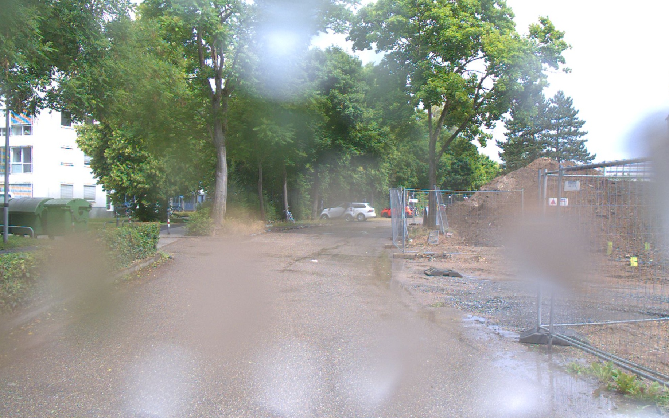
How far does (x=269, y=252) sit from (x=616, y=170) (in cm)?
1456

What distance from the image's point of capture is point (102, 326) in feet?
25.0

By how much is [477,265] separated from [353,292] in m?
6.05

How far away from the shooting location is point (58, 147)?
5059cm

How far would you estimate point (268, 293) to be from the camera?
10656 millimetres

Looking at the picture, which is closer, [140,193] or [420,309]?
[420,309]

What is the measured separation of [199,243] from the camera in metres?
23.0

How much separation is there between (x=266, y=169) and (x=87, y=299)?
28761mm

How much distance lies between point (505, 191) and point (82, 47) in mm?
31354

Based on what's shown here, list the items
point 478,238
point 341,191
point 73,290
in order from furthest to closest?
point 341,191
point 478,238
point 73,290

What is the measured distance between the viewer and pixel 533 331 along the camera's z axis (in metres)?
7.77

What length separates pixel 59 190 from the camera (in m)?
50.4

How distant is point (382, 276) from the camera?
44.6ft

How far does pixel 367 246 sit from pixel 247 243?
15.7 feet

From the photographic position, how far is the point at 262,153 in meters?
32.3

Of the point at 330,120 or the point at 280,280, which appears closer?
the point at 280,280

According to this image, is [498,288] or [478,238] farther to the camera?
[478,238]

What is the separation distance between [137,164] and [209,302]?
30.6 m

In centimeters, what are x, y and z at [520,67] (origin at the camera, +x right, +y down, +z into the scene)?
(692, -500, 2176)

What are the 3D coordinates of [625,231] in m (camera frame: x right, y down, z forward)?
(9.84, 0.75, 19.79)

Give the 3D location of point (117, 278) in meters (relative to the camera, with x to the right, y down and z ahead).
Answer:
(-4.14, 1.26, 11.31)

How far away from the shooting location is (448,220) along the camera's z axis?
2689 cm

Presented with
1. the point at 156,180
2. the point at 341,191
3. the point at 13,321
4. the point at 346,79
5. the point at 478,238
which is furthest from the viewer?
the point at 341,191
